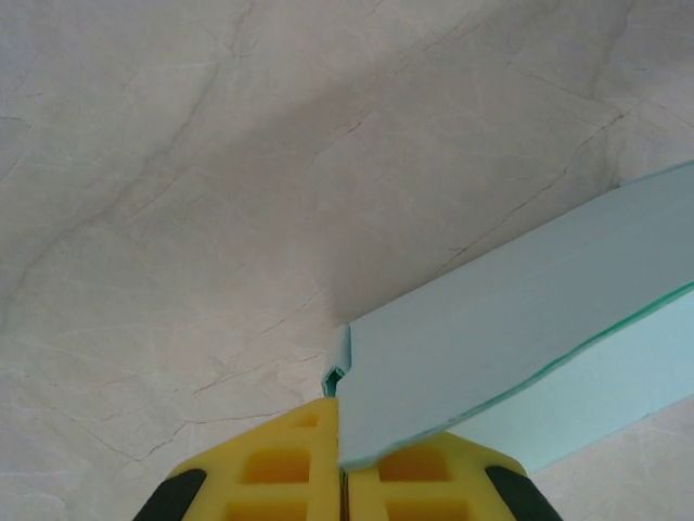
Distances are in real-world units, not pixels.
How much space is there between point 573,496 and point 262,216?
206 millimetres

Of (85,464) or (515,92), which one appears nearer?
(515,92)

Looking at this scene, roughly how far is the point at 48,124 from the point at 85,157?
0.027m

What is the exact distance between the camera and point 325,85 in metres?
0.211

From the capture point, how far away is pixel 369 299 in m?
0.212

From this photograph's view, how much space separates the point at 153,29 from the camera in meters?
0.217

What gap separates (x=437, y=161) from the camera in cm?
20.7

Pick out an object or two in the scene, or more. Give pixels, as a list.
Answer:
- paper box [521,327]

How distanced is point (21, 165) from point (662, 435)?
1.154 ft

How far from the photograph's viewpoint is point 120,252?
22.1 centimetres

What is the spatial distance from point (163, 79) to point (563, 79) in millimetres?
198

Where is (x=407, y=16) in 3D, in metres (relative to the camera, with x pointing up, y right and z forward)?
(0.120, 0.032, 0.207)

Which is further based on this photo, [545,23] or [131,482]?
[131,482]

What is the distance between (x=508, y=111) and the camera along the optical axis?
8.03 inches

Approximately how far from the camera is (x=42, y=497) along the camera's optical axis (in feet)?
0.749

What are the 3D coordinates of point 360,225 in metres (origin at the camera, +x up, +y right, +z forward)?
(0.018, 0.010, 0.211)

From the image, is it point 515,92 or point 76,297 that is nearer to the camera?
point 515,92

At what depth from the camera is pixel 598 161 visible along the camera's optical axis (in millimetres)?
201
